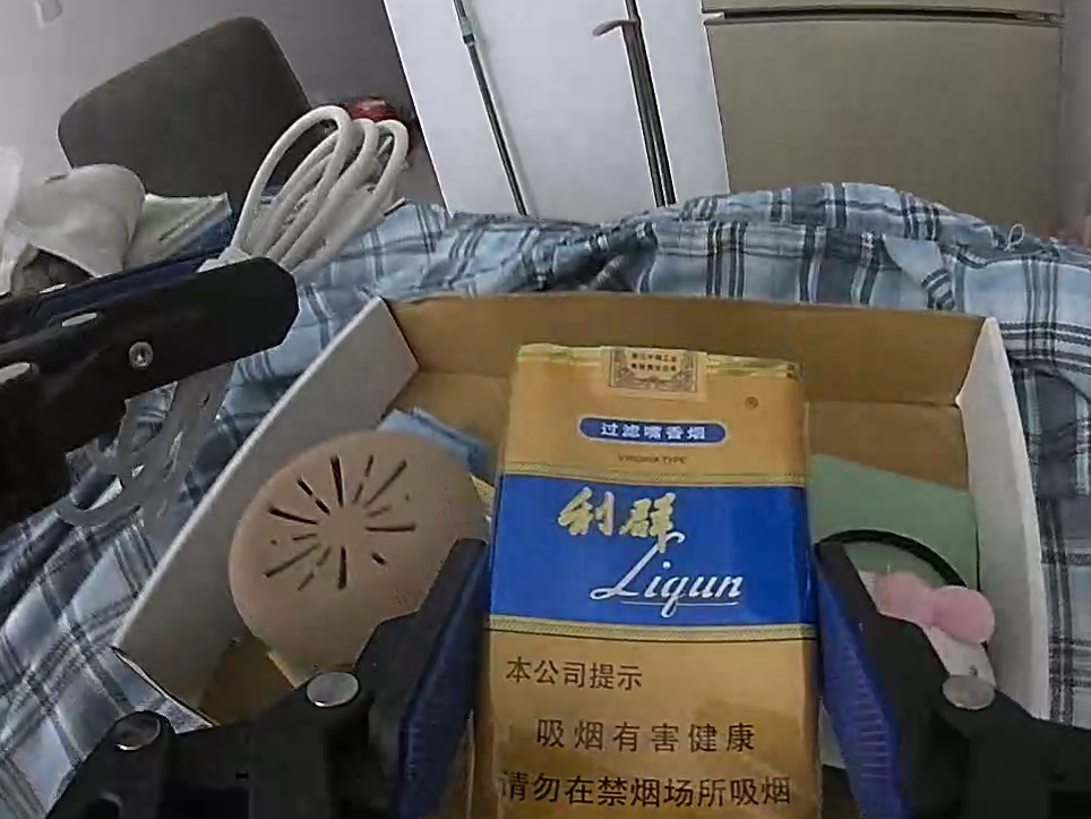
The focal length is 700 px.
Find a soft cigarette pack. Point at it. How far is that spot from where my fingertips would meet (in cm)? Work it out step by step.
Where the fingertips would meet: at (644, 569), depth ~ 12.9 cm
Soft cigarette pack: at (651, 595), depth ~ 10.5 cm
Forward = object depth - fingertip depth = 10.5 - 12.9 = -2.4 cm
Right of the fingertips ~ 0.1 cm
Down from the fingertips ~ -0.3 cm
Distance = sqrt(forward**2 + right**2 + down**2) = sqrt((-2.4)**2 + 0.1**2 + (-0.3)**2) = 2.4 cm
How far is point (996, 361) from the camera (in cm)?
19.3
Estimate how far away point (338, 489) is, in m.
0.198
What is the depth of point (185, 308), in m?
0.108
